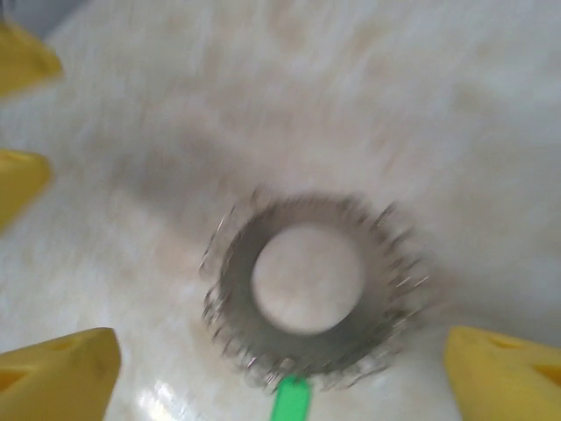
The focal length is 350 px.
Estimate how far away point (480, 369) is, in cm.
7.8
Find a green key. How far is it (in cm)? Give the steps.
Pixel: (293, 398)
Endpoints: (276, 397), (308, 403)
Apparent span = sqrt((308 - 276)**2 + (403 - 397)**2) = 33 px
Physical span ~ 2.2 cm
Distance = focal length * physical span / apparent span = 350 * 2.2 / 33 = 23.3 cm
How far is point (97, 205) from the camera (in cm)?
35.6
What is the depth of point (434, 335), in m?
0.225
